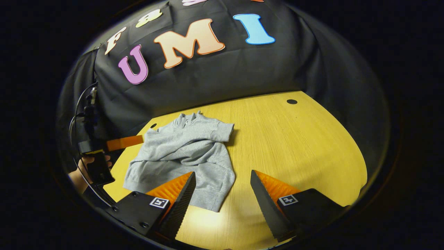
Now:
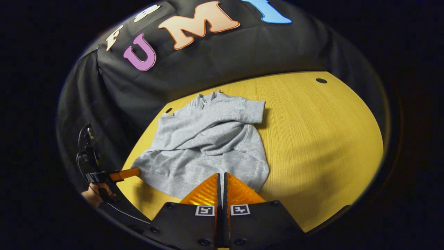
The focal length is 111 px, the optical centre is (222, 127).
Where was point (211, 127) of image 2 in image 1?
[189, 144]
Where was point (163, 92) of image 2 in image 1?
[149, 107]
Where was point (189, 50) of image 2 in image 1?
[178, 69]
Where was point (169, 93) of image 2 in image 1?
[154, 109]
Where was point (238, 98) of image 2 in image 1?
[213, 120]
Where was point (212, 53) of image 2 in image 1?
[196, 76]
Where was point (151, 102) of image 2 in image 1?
[137, 115]
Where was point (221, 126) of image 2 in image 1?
[196, 143]
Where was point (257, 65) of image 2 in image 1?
[235, 89]
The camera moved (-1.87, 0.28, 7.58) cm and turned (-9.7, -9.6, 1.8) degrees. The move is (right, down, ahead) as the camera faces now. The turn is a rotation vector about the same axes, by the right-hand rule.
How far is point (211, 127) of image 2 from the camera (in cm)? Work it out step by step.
Same point in image 1: (189, 144)
Lens distortion: small
With the camera's turn undone = (189, 144) rotated by (9.7, 9.6, -1.8) degrees = (209, 125)
Shift in x = 209 − 211 = -2 px, too small to triangulate
Estimated depth ≈ 26.8 cm
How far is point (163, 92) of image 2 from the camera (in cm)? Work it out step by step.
Same point in image 1: (149, 107)
Lens distortion: too large to triangulate
Estimated depth ≈ 65.1 cm
